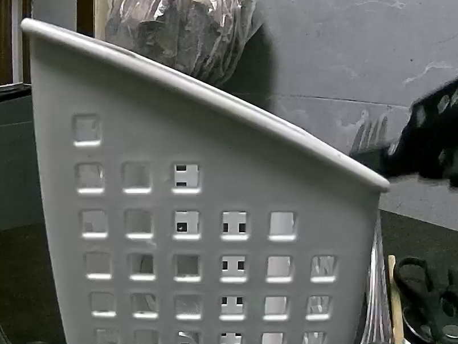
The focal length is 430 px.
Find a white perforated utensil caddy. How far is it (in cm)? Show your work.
Location: (209, 236)
Edges: (47, 235), (374, 223)
Span in the image = √((374 − 47)² + (235 − 223)²) = 327 px
Actual span ≈ 7.0 cm
Depth = focal length × actual span / span in the image = 430 × 7.0 / 327 = 9.2 cm
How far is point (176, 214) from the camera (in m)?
0.085
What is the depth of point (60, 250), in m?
0.089
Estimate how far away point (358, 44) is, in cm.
51.8
